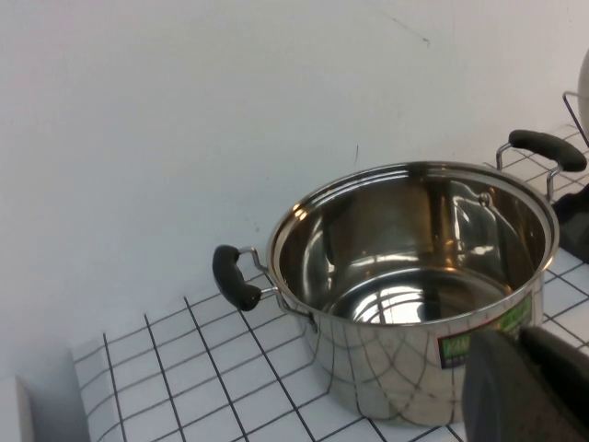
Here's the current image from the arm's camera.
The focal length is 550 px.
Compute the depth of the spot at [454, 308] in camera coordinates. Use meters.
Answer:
Maybe 0.545 meters.
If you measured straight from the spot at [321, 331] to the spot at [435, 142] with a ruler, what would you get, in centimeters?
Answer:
I get 39.9 centimeters.
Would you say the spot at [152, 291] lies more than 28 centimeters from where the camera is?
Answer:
yep
